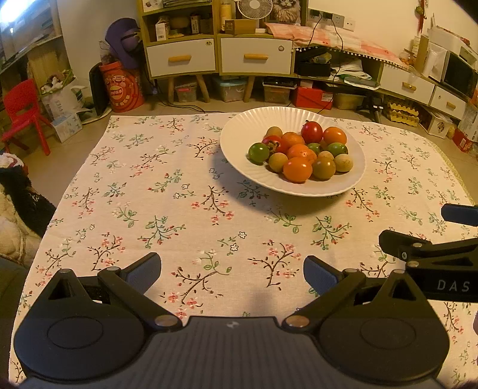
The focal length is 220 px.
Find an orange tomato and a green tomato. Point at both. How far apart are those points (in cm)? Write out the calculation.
Orange tomato: at (298, 169), depth ≈ 25.5 cm
Green tomato: at (259, 150), depth ≈ 28.0 cm
Gap across the image ≈ 5.1 cm
Depth gap = 28.0 - 25.5 = 2.5 cm
Total distance = √(gap across the image² + depth gap²) = √(5.1² + 2.5²) = 5.7 cm
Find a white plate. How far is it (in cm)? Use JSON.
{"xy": [248, 127], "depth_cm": 33.8}
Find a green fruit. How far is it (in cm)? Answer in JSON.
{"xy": [314, 146], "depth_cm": 29.8}
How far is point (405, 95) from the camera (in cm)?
94.4
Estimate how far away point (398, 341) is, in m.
0.04
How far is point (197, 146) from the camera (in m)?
0.35
